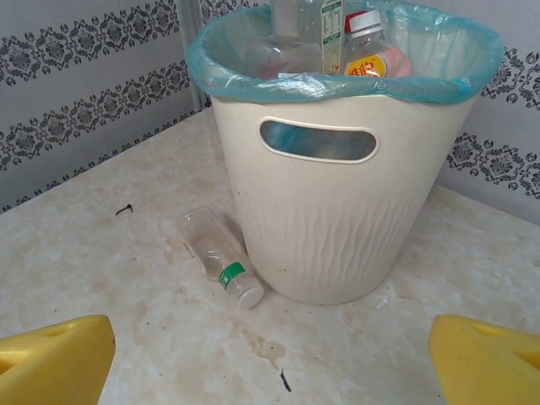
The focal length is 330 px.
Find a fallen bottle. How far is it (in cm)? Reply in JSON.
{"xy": [215, 253], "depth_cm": 43.7}
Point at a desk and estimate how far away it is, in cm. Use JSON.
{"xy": [101, 253], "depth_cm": 50.6}
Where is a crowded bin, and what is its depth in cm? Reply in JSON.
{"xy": [337, 211], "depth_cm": 29.7}
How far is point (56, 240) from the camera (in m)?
0.527
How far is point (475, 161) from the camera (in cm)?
55.0
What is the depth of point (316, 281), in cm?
39.2
